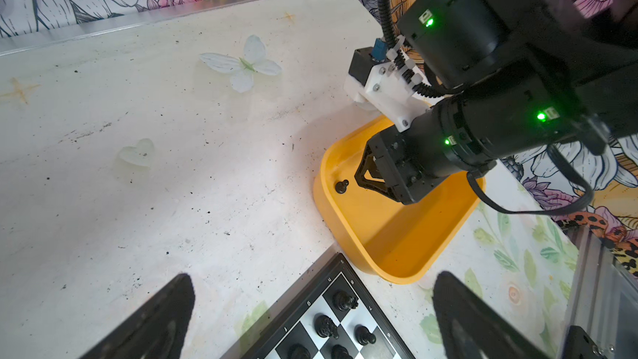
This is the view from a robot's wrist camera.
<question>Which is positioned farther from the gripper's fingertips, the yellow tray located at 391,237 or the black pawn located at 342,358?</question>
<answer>the yellow tray</answer>
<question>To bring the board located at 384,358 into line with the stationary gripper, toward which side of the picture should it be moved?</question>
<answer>left</answer>
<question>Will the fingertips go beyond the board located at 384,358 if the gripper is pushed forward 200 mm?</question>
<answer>yes</answer>
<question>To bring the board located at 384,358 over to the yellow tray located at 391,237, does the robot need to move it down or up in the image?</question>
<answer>up</answer>
